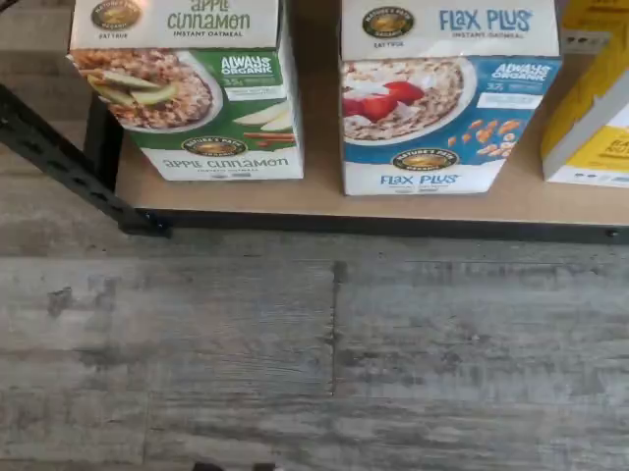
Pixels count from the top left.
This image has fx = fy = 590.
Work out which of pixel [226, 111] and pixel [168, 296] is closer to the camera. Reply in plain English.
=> In this photo, of pixel [226, 111] and pixel [168, 296], the one closer to the camera is pixel [226, 111].
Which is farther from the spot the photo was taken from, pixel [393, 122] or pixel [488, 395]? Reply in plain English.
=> Given pixel [393, 122] and pixel [488, 395], the farther one from the lens is pixel [488, 395].
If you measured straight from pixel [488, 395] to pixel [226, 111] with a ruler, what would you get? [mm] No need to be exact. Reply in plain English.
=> The straight-line distance between pixel [488, 395] and pixel [226, 111] is 357 millimetres.
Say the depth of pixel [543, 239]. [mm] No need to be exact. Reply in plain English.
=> Measured from the camera, pixel [543, 239] is 579 millimetres away.
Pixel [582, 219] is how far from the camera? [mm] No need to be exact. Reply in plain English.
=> Seen from the camera, pixel [582, 219] lies at a depth of 517 millimetres.
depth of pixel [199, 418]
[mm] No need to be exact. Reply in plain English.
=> Along the camera's viewing axis, pixel [199, 418] is 573 millimetres out.
